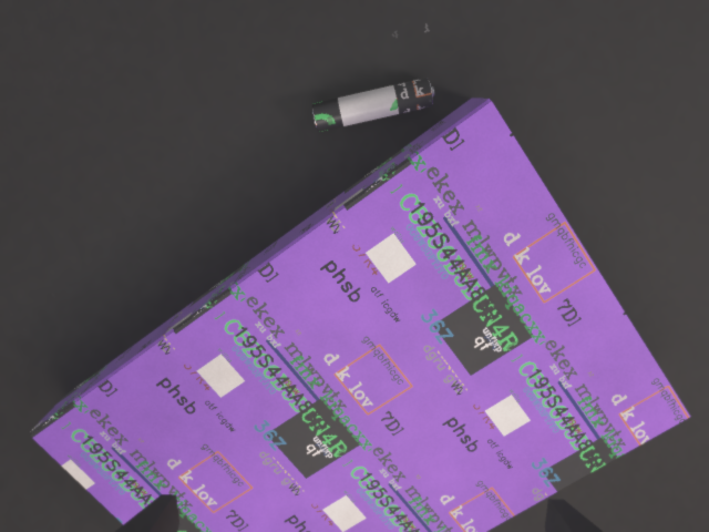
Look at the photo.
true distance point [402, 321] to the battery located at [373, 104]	8 centimetres
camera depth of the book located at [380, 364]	21 centimetres
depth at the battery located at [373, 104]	20 centimetres
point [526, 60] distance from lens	21 centimetres
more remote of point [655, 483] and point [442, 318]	Point [655, 483]
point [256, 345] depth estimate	21 centimetres
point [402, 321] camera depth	21 centimetres
